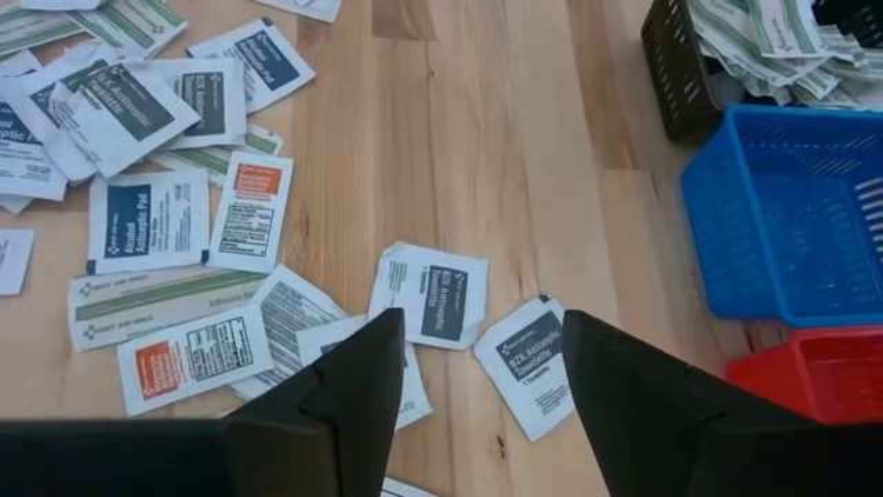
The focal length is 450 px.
**With the blue bin at pixel column 782, row 177 as the fixed target, is the dark label at pixel column 531, row 345 moved down or up in the image?**
up

**Going by the photo, to move the dark label at pixel column 531, row 345 to where the green-striped packet at pixel column 127, row 304 is, would you go right or left?**
left

**To be placed on the blue bin at pixel column 782, row 177, does the green-striped packet at pixel column 127, row 304 have to go down or up in the frame?**
up

**Moving the gripper 66mm ahead, are its fingertips left short of the green-striped packet at pixel column 127, row 304?**
yes

**Should the gripper move right or left so that it ends up farther from the blue bin at pixel column 782, row 177?**
left

